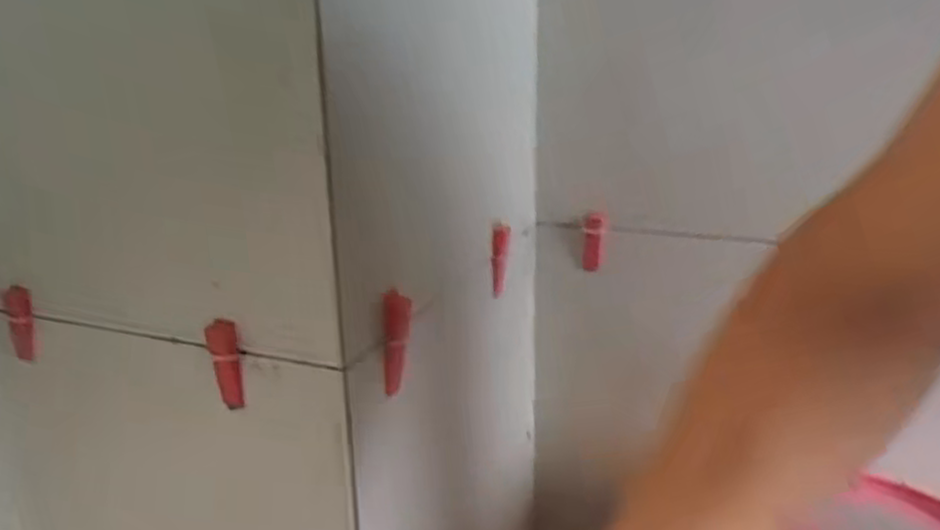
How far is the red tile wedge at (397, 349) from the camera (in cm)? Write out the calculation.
Edges: (393, 288), (393, 396)
Real span ≈ 8.7 cm
Span in the image = 396 - 288 = 108 px
Focal length ≈ 760 px
Depth = focal length * real span / span in the image = 760 * 8.7 / 108 = 61.2 cm
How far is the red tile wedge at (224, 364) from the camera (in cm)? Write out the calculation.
Edges: (218, 318), (234, 410)
Real span ≈ 7.2 cm
Span in the image = sqrt((234 - 218)^2 + (410 - 318)^2) = 93 px
Depth = focal length * real span / span in the image = 760 * 7.2 / 93 = 58.8 cm
